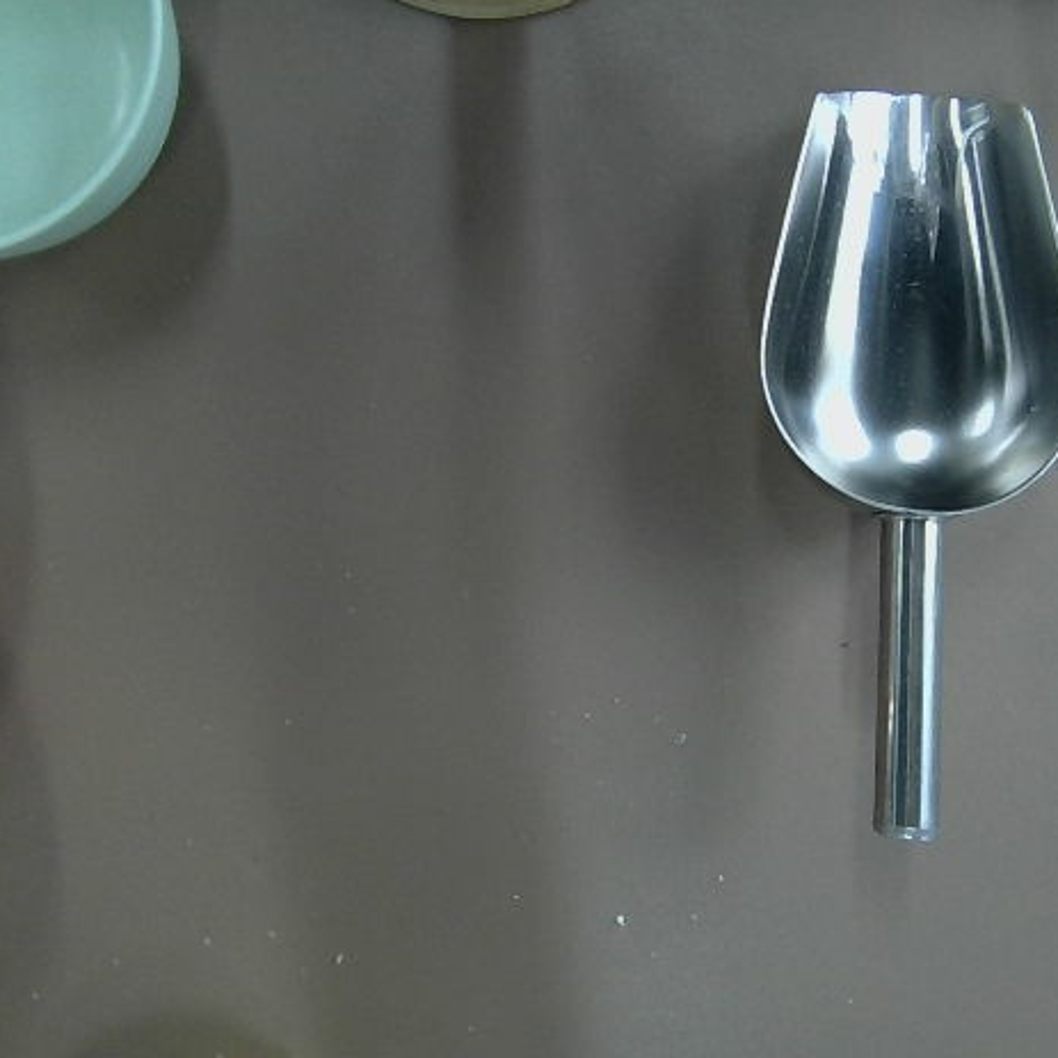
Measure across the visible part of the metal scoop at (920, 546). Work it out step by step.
Real span: about 23.4 cm
Edge pixels: (920, 94), (920, 837)
Span in pixels = 837 - 94 = 743 px
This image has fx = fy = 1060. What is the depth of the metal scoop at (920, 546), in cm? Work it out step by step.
Distance = focal length * real span / span in pixels = 1060 * 23.4 / 743 = 33.4 cm
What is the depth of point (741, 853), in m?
0.361
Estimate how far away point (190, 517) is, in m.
0.360
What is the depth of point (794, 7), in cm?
35.7
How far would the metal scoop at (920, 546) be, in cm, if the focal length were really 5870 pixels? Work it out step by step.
Distance = focal length * real span / span in pixels = 5870 * 23.4 / 743 = 184.9 cm
